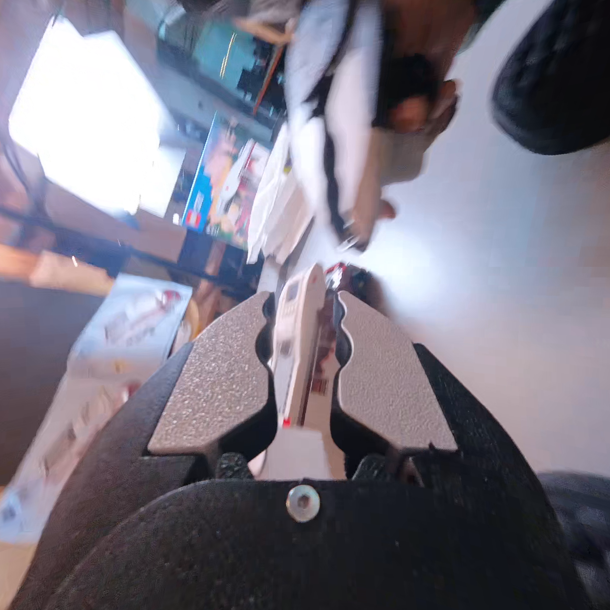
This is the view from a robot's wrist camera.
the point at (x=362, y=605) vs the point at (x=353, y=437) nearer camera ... point at (x=362, y=605)
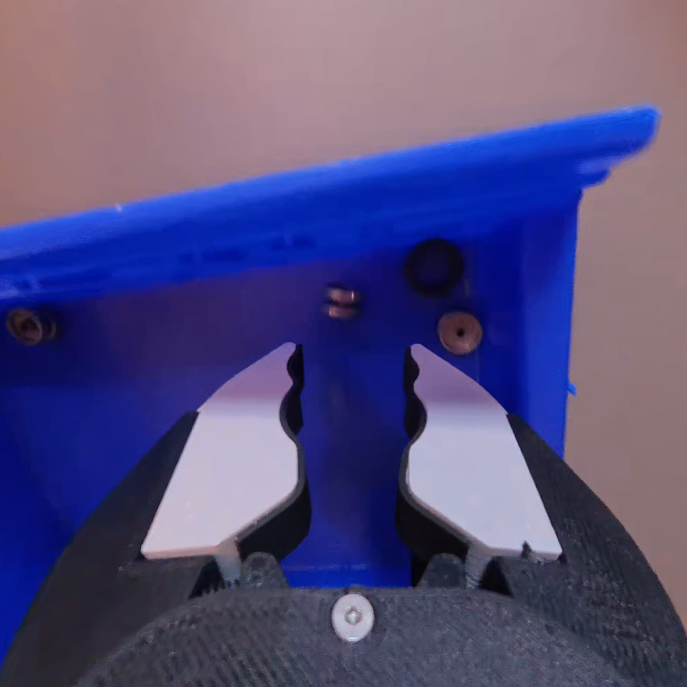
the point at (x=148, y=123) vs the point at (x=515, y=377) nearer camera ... point at (x=515, y=377)
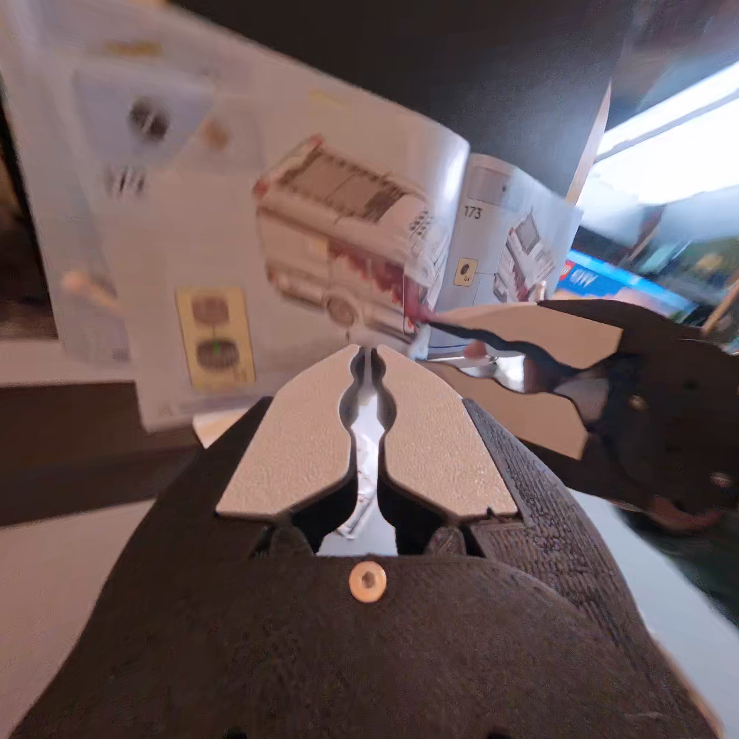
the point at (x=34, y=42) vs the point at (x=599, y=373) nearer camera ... point at (x=34, y=42)
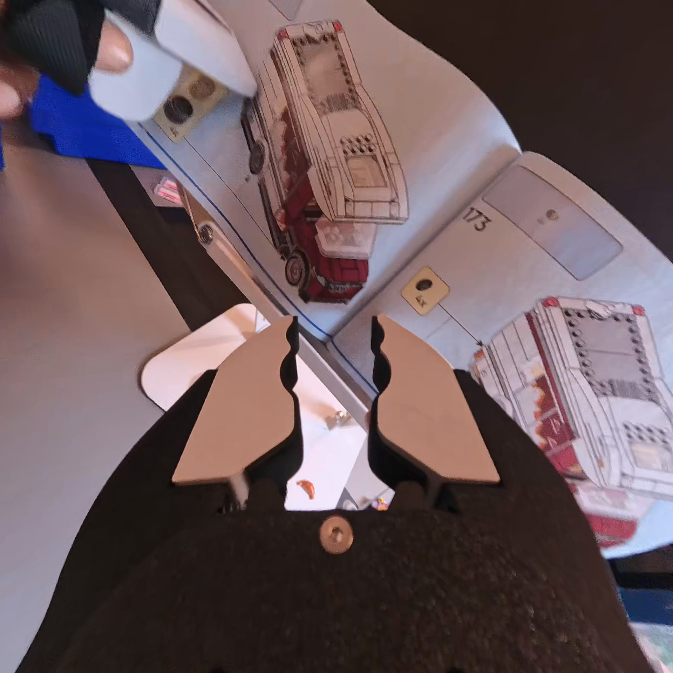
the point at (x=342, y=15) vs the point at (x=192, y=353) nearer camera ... point at (x=342, y=15)
